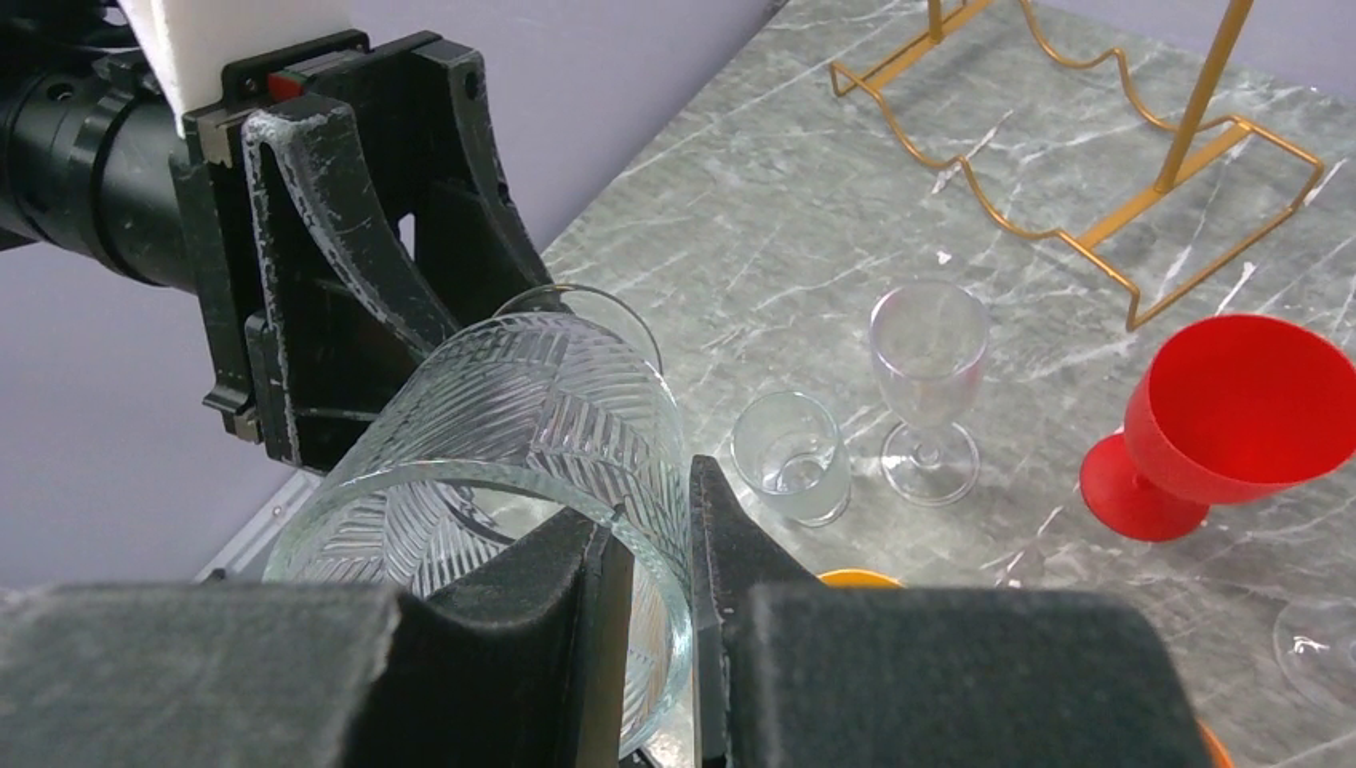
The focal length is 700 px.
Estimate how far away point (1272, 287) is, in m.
0.482
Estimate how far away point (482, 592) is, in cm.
7.5
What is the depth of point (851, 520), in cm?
50.7
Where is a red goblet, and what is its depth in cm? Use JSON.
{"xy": [1240, 412], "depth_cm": 35.7}
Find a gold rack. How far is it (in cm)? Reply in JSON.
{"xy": [1184, 164], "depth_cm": 48.6}
